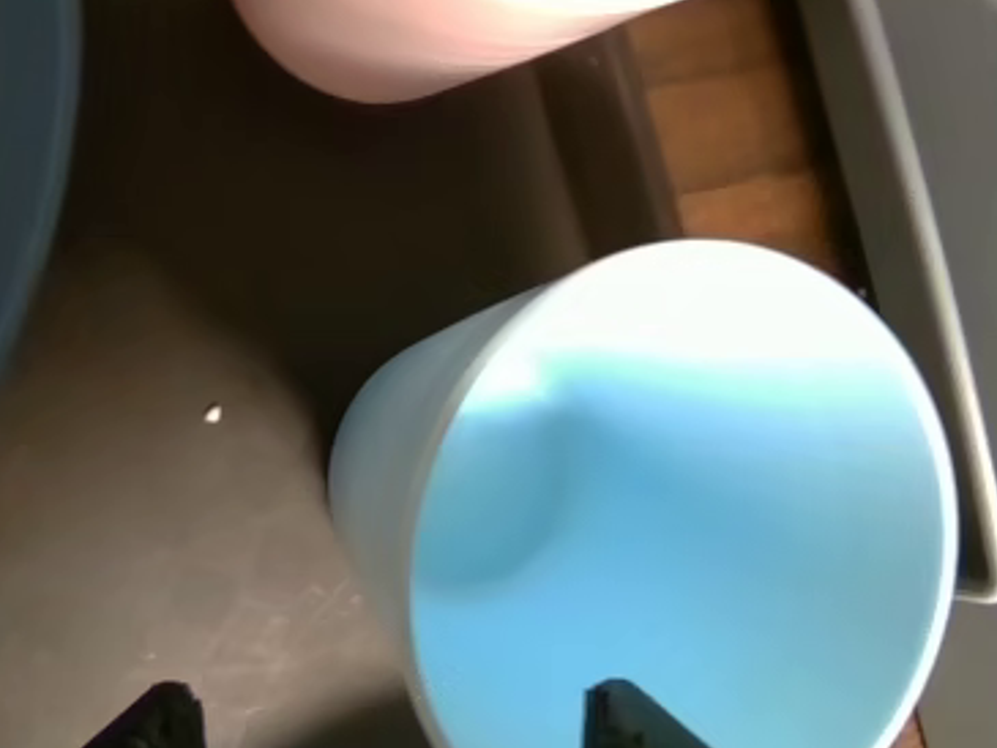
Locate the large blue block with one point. not in frame
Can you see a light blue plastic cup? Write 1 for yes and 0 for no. 1
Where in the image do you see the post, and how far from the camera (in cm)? not found
